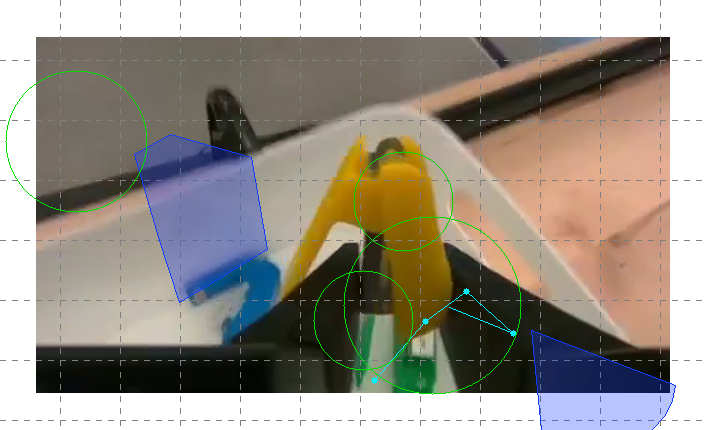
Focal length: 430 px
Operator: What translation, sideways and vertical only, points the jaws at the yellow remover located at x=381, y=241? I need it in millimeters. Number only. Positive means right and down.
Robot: -6, -15
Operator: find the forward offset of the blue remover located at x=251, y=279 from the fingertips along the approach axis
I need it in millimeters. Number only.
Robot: 68
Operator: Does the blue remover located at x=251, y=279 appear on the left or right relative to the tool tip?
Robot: left
